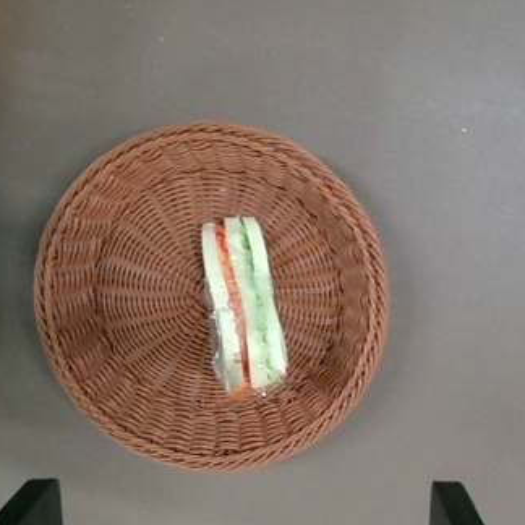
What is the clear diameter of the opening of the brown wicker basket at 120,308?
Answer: approximately 274 millimeters
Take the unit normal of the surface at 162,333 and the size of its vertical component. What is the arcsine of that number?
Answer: approximately 89 deg
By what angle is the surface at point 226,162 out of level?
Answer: approximately 53 deg
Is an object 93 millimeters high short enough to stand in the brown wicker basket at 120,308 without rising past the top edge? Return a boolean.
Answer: false
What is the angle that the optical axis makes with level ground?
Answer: approximately 80 deg
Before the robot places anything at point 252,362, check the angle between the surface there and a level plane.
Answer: approximately 37 deg
